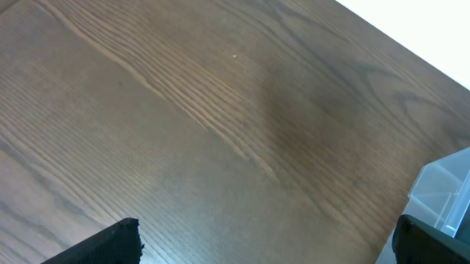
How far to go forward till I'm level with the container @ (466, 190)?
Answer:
16.5 cm
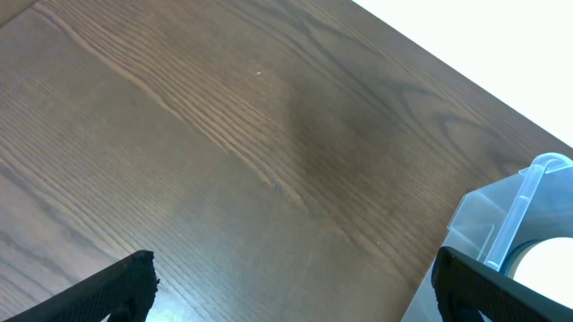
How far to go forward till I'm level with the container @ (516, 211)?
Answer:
16.7 cm
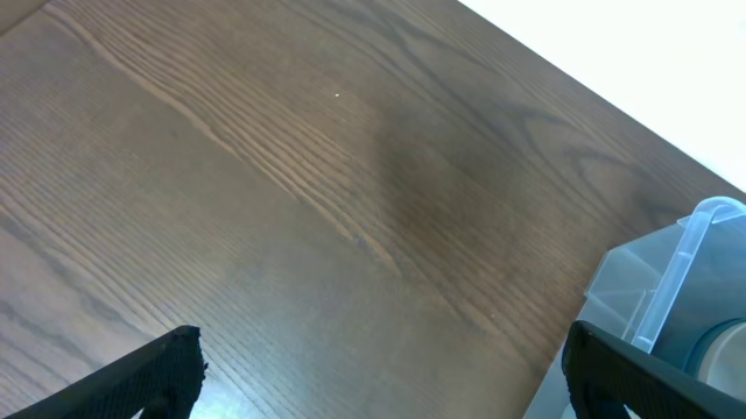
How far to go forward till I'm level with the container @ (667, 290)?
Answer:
16.2 cm
